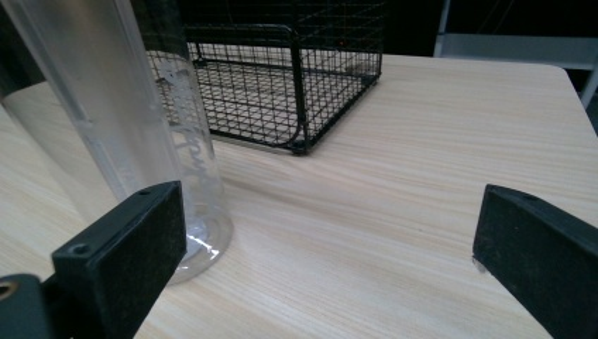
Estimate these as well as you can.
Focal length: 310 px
<question>If you stretched a string from the jar @ [141, 127] straight to the point at [471, 206], how long would it be?</question>
<answer>~20.5cm</answer>
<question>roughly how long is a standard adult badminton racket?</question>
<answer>about 67 cm</answer>
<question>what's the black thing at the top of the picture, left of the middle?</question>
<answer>a wire mesh basket</answer>
<question>Measured from the camera, is the point at [395, 89] farther than the point at [471, 206]? Write 1 for yes and 0 for no.</question>
<answer>1</answer>
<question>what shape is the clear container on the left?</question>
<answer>it's a tall cylinder with a round base.</answer>
<question>What's the camera's distance to the jar @ [141, 127]?</question>
<answer>~12.4cm</answer>
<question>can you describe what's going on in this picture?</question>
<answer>a gripper with two dark fingers is held over a light wood-look tabletop. a clear see-through container stands on the left, and there's a black wire mesh basket further back.</answer>
